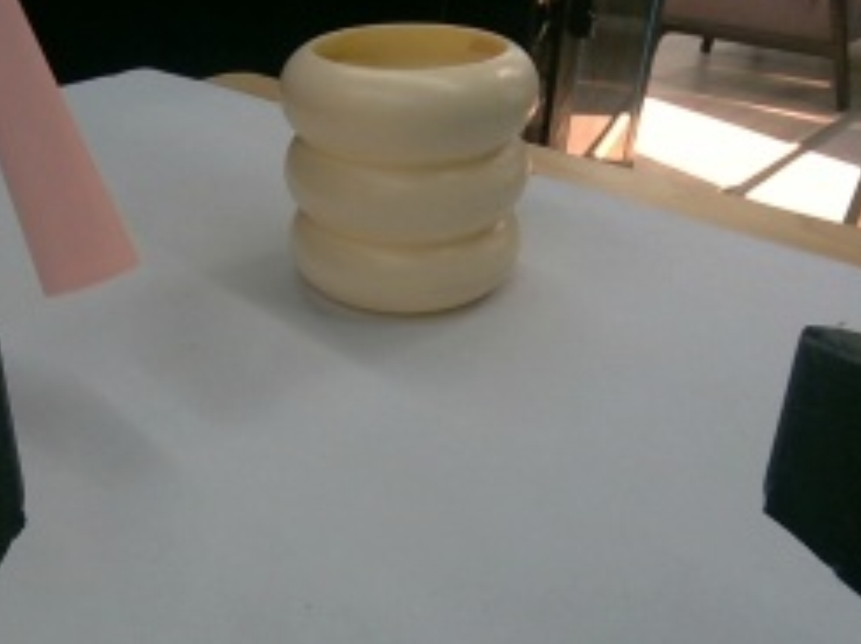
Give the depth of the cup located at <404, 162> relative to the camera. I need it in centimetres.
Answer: 28.5 centimetres.
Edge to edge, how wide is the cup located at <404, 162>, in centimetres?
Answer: 9.8 centimetres.
